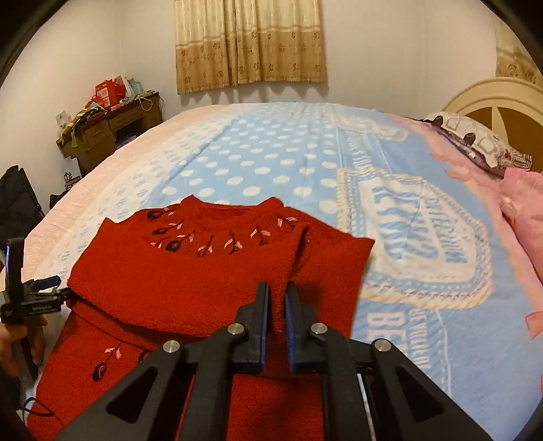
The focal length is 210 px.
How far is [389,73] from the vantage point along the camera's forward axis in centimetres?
129.5

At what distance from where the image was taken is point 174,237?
0.282m

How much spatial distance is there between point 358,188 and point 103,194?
2.033 feet

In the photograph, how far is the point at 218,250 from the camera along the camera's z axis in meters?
0.263

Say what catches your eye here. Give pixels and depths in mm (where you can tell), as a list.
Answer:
- red knit sweater (190, 282): 200 mm
- cluttered wooden desk (109, 126): 1257 mm
- bed cover (272, 163): 436 mm
- patterned pillow (475, 139)

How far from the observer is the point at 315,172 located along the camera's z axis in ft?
1.292

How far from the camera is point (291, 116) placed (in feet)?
2.478

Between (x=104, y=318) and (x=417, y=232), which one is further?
(x=417, y=232)

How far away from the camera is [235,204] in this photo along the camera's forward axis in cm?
33.9

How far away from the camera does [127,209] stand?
361 millimetres

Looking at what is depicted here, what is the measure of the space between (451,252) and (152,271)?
0.419 meters

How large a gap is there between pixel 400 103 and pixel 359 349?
2.276 meters

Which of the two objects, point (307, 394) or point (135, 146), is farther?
point (135, 146)

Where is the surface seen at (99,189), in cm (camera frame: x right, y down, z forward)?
(-51.4, -13.2, 44.8)

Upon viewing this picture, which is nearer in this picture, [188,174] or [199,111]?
[188,174]

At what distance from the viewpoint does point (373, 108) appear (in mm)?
1598

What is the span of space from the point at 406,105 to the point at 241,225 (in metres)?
2.184

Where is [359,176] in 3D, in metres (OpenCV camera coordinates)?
(0.173, -0.115, 0.386)
